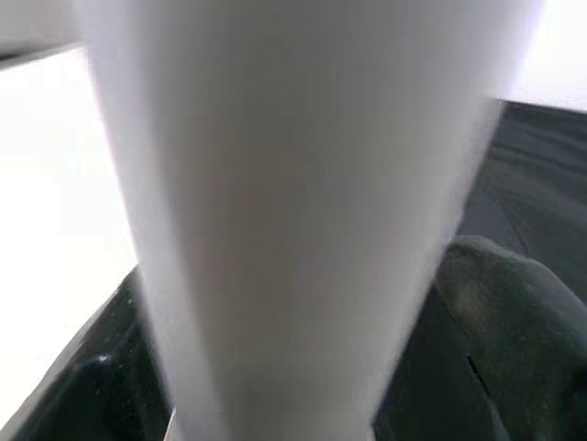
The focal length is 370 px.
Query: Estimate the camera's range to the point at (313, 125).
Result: The point at (313, 125) sits 51 millimeters from the camera.
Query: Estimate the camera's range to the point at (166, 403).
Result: The point at (166, 403) sits 65 millimeters from the camera.
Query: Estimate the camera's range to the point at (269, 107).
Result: The point at (269, 107) sits 51 millimeters from the camera.
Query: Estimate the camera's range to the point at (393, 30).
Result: The point at (393, 30) sits 63 millimeters from the camera.
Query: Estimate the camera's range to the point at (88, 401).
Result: The point at (88, 401) sits 54 millimeters from the camera.
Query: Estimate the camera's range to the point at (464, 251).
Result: The point at (464, 251) sits 71 millimeters from the camera.
